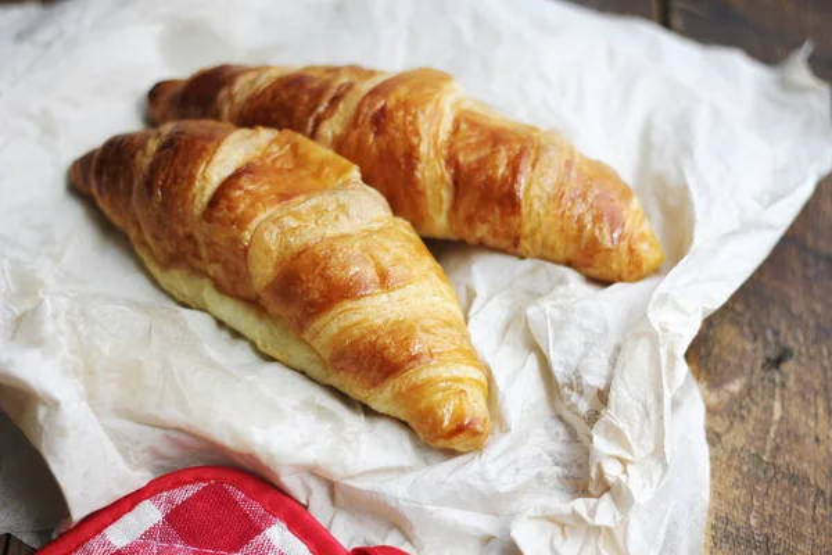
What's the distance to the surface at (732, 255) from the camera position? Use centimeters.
38.9 centimeters
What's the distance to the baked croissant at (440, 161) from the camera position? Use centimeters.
39.2 centimeters
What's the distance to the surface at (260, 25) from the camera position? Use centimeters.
47.9 centimeters
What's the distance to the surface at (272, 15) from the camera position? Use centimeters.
48.2 centimeters
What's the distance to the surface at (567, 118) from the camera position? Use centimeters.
43.9 centimeters
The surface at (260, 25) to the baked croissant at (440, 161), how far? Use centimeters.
11.9 centimeters
